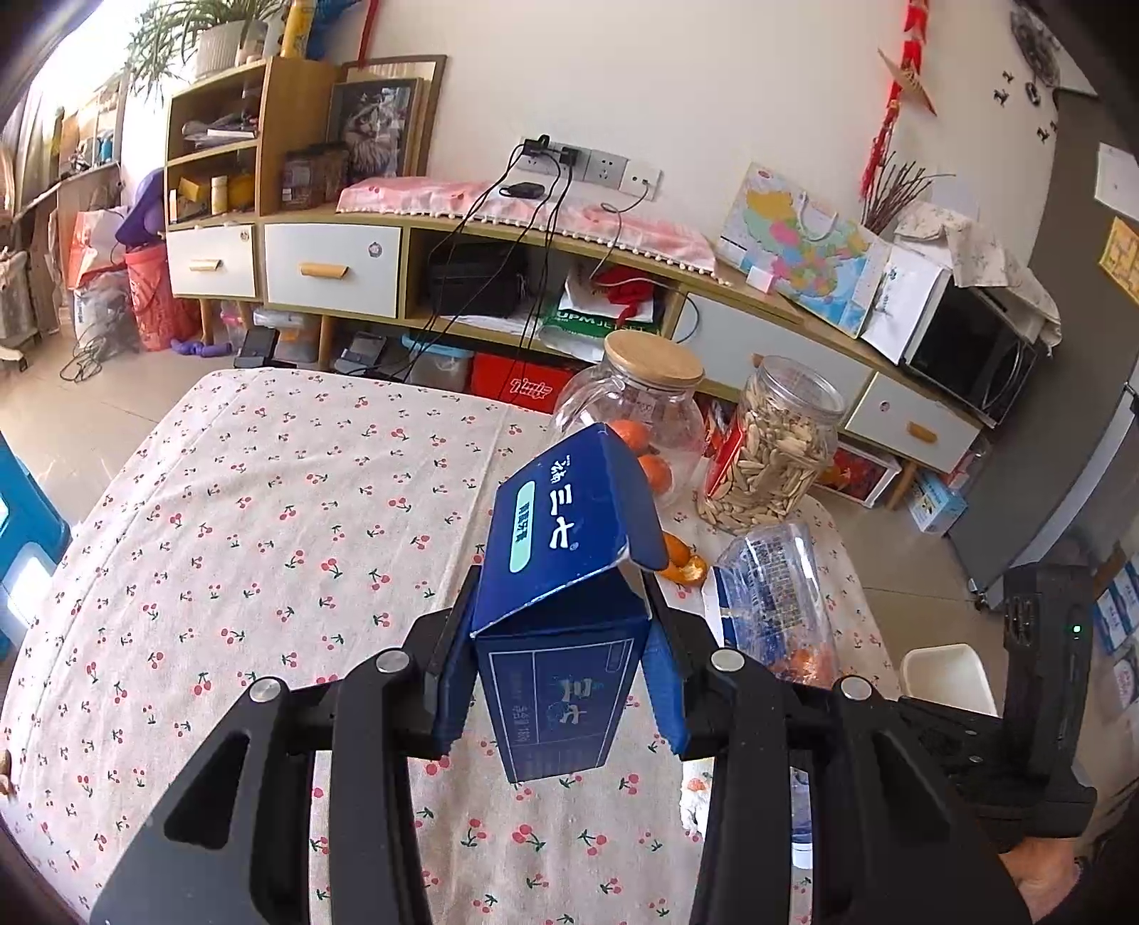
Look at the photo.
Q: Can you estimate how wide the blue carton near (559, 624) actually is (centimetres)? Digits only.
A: 3.8
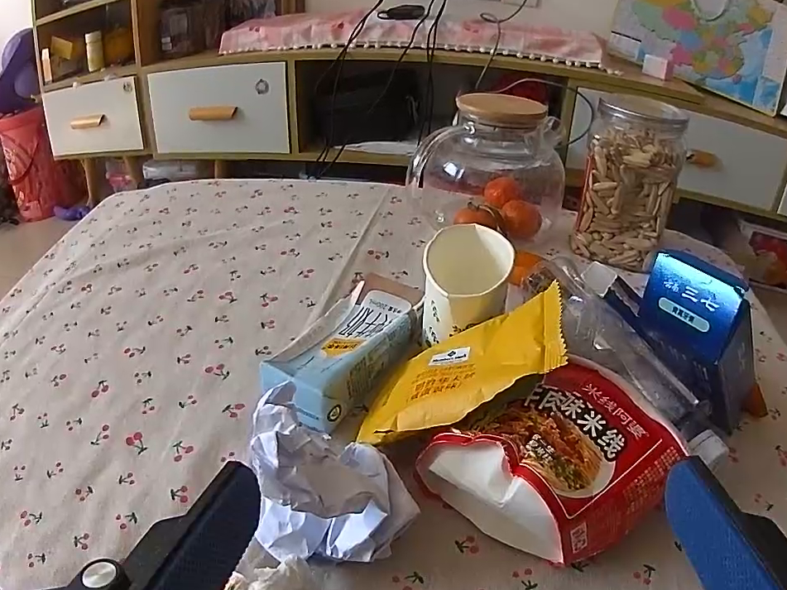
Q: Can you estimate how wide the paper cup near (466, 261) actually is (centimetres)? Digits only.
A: 4.5
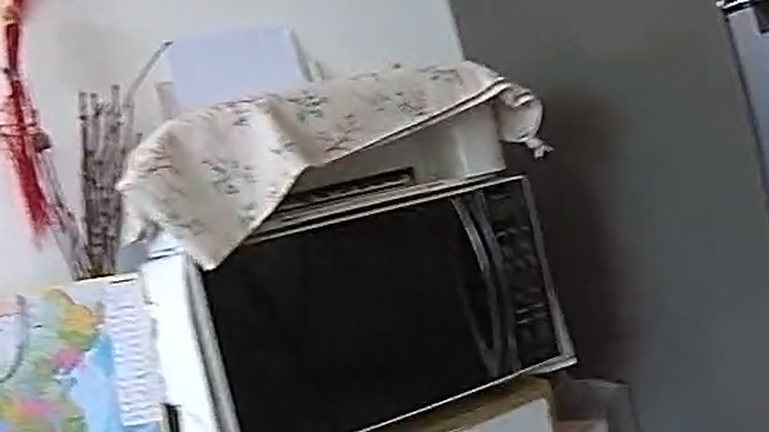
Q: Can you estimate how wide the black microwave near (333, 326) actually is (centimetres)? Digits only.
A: 25.4
